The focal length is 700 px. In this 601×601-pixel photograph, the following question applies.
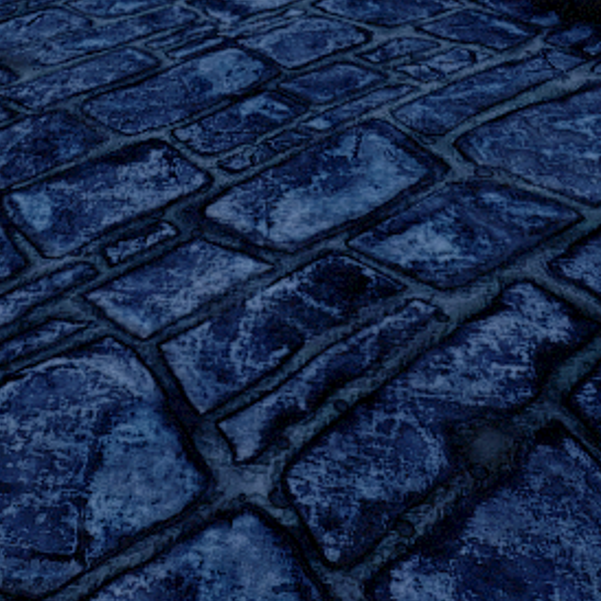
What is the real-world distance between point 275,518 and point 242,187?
52.2 inches

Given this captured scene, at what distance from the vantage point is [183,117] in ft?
9.53

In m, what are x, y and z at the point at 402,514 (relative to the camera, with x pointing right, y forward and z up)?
(0.21, 1.62, -0.47)

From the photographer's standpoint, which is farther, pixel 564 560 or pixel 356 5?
pixel 356 5

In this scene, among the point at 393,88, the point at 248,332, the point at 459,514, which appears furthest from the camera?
the point at 393,88

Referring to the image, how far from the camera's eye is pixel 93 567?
1.42 m

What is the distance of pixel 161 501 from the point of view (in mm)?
1560

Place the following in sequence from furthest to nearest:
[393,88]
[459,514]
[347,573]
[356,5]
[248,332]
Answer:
[356,5]
[393,88]
[248,332]
[459,514]
[347,573]

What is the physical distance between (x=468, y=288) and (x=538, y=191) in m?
0.63

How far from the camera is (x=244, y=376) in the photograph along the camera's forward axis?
187 cm

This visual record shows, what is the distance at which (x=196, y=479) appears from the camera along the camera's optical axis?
63.6 inches

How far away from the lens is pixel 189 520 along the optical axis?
60.4 inches

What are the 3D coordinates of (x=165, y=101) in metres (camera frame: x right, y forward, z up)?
(-0.60, 3.00, 0.87)

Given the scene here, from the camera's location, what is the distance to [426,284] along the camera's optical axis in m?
2.22

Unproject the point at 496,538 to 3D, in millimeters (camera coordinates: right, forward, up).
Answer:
(395, 1605, -505)

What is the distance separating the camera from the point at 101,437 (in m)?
1.67

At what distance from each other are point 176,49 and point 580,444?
2580 millimetres

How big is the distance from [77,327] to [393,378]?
0.88 metres

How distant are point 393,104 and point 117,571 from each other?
7.54 ft

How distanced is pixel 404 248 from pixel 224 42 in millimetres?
1766

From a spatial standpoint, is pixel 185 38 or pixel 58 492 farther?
pixel 185 38

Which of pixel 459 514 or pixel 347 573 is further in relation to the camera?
pixel 459 514

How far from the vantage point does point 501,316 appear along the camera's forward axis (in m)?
2.14
